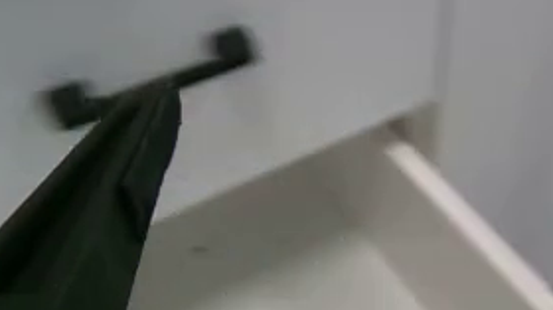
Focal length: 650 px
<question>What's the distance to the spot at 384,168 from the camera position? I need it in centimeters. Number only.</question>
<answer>49.9</answer>
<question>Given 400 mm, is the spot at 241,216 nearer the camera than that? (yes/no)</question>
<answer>No.</answer>
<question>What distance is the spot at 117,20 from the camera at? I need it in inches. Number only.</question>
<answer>11.8</answer>
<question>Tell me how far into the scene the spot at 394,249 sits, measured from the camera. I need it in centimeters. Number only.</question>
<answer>54.1</answer>
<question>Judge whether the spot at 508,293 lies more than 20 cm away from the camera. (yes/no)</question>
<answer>Yes.</answer>
